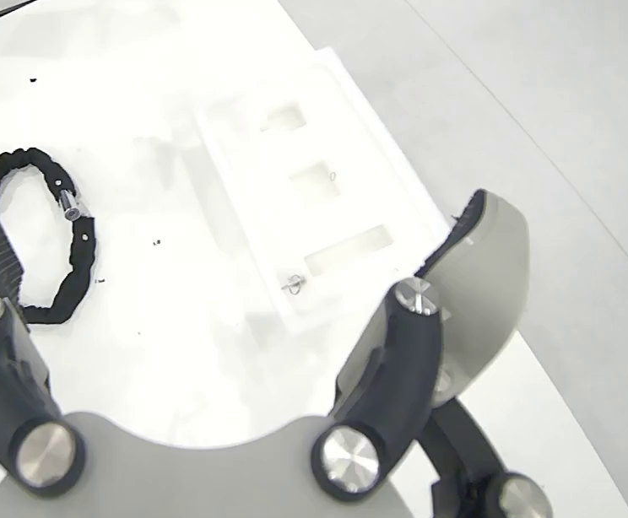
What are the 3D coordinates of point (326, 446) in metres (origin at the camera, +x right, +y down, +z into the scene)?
(0.001, 0.027, 0.067)

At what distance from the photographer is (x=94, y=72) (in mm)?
494

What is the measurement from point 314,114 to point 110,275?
32.2 cm

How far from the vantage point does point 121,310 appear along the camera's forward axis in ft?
1.489

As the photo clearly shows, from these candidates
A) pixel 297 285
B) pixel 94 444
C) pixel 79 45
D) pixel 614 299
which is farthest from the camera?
pixel 614 299

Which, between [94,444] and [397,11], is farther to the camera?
[397,11]

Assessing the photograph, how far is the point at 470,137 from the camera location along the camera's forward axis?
4.156 ft

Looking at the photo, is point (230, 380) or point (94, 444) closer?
point (94, 444)

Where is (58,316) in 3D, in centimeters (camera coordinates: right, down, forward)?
(-28.6, 7.2, 42.3)

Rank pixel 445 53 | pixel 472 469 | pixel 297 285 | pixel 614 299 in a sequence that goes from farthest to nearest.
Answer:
pixel 445 53 > pixel 614 299 > pixel 297 285 > pixel 472 469

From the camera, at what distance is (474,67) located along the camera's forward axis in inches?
51.96

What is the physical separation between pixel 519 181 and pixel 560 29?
60.8 centimetres

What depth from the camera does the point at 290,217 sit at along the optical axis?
18.57 inches

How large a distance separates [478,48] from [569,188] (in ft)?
1.682

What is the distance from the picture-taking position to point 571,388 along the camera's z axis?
1.154 m

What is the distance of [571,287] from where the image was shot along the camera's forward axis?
1.208 m

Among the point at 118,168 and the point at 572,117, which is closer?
the point at 118,168

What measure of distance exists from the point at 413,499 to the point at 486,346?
0.437 metres

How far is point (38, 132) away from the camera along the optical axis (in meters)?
0.469

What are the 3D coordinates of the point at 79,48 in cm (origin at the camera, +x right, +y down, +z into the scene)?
(-34.3, -30.8, 49.7)

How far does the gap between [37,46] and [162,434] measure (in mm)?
564

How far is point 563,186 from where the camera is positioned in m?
1.268

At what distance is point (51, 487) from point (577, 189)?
146.0 centimetres
